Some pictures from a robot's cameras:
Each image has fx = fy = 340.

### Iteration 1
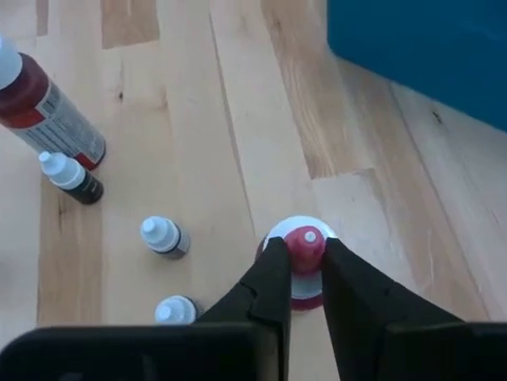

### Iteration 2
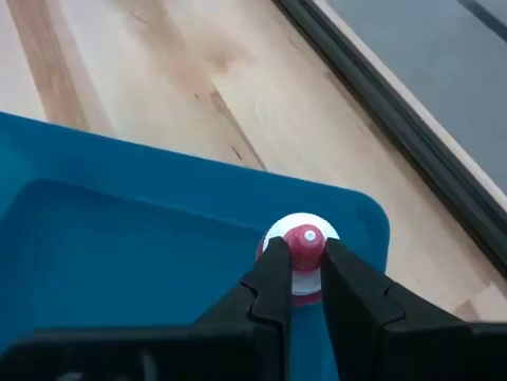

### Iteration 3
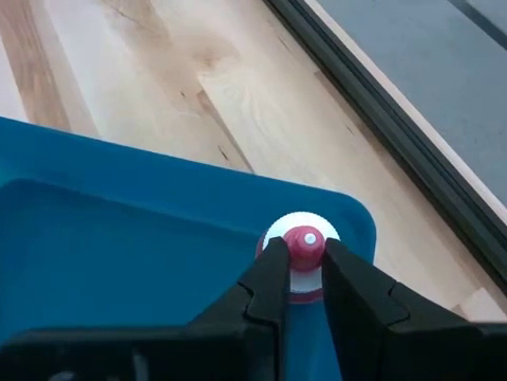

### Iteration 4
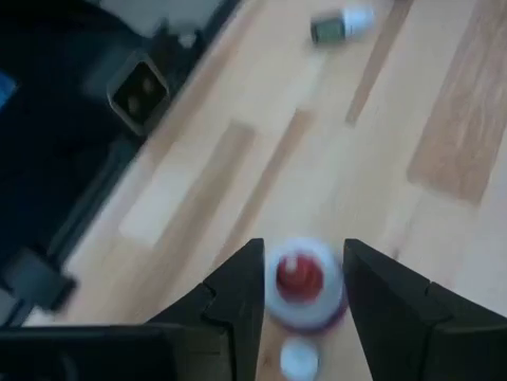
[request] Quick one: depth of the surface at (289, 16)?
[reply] 29 cm.
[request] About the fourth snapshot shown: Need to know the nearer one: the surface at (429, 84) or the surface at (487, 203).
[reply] The surface at (487, 203).
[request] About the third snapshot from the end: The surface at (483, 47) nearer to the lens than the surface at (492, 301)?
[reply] No.
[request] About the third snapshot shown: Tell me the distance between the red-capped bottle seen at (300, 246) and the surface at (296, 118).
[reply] 17 cm.
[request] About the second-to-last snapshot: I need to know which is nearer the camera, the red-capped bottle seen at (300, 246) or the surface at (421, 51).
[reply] The red-capped bottle seen at (300, 246).
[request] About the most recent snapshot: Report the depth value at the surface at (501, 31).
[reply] 24 cm.
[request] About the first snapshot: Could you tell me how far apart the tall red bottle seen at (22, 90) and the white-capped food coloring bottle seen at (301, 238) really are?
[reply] 15 cm.
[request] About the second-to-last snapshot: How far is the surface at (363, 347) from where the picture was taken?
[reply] 7 cm.
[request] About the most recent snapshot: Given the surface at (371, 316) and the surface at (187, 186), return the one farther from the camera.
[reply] The surface at (187, 186).
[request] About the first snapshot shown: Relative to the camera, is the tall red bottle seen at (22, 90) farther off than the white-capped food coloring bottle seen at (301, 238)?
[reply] Yes.
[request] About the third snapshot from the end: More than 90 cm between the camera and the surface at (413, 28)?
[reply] Yes.
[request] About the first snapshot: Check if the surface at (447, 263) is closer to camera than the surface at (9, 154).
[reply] Yes.
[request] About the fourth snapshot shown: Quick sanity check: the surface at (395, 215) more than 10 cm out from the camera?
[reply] Yes.
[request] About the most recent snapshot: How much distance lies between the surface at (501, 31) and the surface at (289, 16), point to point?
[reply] 16 cm.
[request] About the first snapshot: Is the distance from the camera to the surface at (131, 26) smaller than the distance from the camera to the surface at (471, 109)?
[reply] No.
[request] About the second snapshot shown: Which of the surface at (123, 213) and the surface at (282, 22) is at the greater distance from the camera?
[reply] The surface at (282, 22).
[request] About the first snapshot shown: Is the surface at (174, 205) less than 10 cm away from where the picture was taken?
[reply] No.
